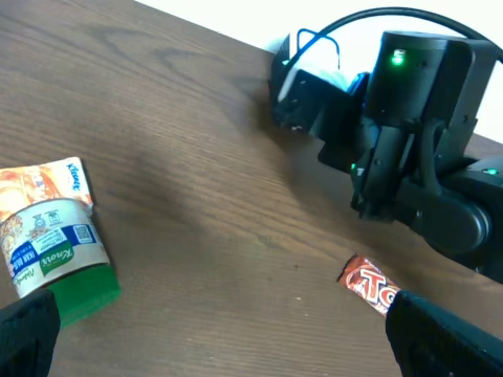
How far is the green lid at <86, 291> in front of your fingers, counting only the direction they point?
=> 0.111 m
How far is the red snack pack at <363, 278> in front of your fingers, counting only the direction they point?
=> 0.239 m
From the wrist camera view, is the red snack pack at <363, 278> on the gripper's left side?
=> nope
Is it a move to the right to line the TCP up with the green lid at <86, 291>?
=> nope
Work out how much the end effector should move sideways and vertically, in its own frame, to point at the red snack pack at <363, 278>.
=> 0.166 m right, then 0.195 m down
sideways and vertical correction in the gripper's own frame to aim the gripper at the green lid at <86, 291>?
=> 0.094 m left, then 0.098 m down
